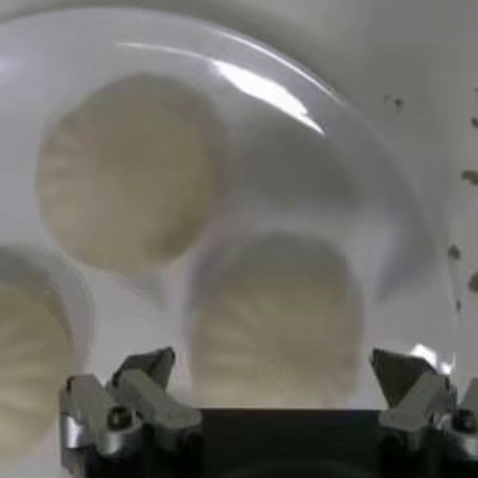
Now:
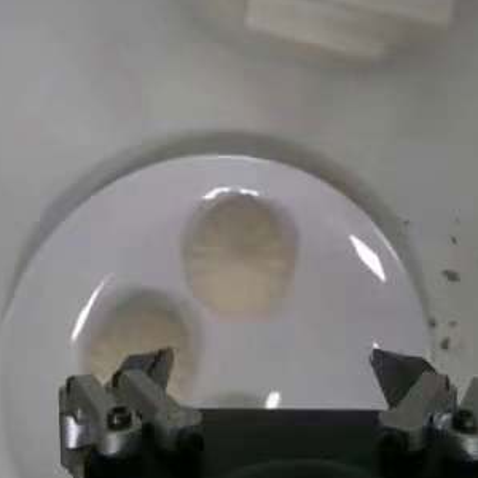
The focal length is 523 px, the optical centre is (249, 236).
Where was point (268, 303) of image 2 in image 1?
[193, 247]
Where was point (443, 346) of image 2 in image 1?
[474, 286]
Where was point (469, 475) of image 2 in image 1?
on the gripper
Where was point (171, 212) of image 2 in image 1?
[16, 116]
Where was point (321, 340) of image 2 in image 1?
[282, 296]
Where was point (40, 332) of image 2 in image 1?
out of view
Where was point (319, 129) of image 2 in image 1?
out of view
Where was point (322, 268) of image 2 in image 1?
[273, 184]
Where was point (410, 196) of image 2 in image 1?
[402, 62]
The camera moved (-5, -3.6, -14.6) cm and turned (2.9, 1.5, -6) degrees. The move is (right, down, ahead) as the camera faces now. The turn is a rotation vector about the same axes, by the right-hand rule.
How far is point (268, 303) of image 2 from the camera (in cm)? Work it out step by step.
In image 1: (193, 247)
Lens distortion: small
Without the rotation = (193, 247) rotated by (-2.9, -1.5, 6) degrees = (177, 267)
Shift in x = 177 − 268 = -91 px
Pixels from centre = 177 − 249 = -72 px
Depth = (focal length × move right − pixels from centre × move ahead) ÷ shift = (523 × (-5) − (-72) × (-14.6)) ÷ (-91) = (-2615 − 1051.2) ÷ (-91) = -3666.2 ÷ (-91) = 40.3 cm
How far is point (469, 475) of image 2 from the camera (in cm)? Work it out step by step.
In image 1: it moves with the camera, so can't triangulate
Estimated depth ≈ 14.0 cm
